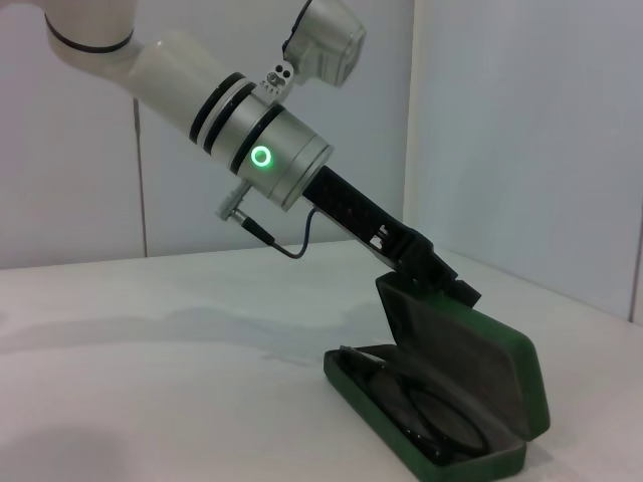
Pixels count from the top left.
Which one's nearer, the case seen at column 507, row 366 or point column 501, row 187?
The case seen at column 507, row 366.
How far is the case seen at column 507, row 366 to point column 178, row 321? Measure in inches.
Approximately 13.5 inches.
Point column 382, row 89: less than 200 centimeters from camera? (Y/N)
Y.
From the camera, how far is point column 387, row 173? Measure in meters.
Approximately 0.960 meters.
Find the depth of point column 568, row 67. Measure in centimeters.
Approximately 68.6 centimeters.
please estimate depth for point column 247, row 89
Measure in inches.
Approximately 17.1 inches.
